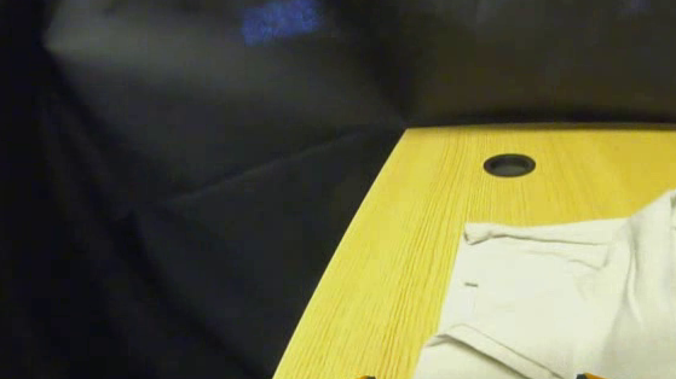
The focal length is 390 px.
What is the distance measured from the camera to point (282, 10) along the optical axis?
39.1 centimetres

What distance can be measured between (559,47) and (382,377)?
40.1 cm

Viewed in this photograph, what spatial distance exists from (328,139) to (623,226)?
353mm

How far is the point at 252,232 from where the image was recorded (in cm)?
54.0

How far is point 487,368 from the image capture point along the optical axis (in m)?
0.156

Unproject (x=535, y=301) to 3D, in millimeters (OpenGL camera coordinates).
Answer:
(107, -72, -187)

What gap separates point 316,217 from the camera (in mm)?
535

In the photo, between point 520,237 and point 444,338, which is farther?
point 520,237

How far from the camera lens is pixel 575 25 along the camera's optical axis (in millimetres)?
326

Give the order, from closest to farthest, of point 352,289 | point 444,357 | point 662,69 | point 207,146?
point 444,357 < point 352,289 < point 662,69 < point 207,146

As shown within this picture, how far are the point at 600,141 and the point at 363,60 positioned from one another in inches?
11.70

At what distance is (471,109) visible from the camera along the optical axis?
442 millimetres

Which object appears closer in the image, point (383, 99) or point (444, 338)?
point (444, 338)

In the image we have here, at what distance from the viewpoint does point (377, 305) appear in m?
0.224

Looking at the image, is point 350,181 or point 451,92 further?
point 350,181

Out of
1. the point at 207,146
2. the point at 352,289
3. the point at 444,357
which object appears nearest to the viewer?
the point at 444,357

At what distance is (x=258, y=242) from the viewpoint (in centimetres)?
54.9

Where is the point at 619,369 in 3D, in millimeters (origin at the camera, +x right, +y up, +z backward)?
(122, -96, -123)

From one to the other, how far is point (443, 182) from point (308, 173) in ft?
0.651

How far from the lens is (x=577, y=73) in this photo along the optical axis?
0.363m

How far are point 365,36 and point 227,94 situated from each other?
17.7 centimetres

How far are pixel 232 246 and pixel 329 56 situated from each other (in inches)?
12.66

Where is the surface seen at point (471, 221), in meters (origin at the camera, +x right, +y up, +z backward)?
(0.103, -0.028, -0.286)
